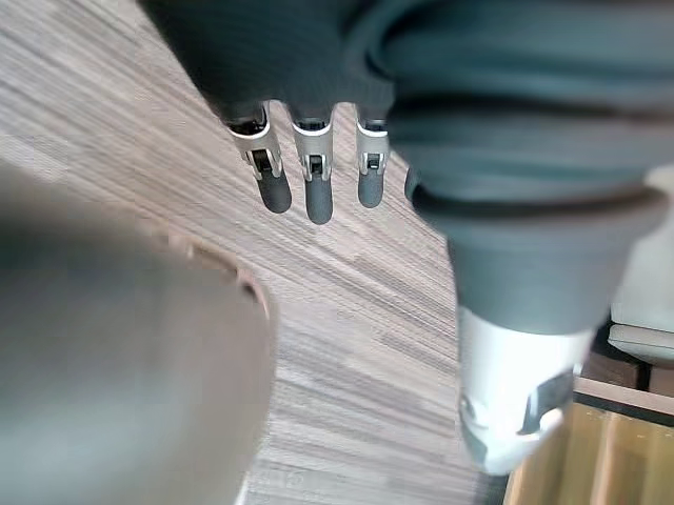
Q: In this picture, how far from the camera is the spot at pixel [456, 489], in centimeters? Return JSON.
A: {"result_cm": 76.8}
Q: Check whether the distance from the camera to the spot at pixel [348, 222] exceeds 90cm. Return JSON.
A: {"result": false}
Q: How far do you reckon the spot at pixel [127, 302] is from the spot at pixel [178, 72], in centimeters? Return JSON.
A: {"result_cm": 49.4}
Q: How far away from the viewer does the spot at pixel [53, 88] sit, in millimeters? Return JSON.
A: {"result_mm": 411}
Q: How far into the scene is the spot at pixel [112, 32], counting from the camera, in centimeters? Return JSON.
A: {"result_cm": 44.6}
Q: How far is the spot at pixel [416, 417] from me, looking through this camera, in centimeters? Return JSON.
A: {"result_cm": 71.1}
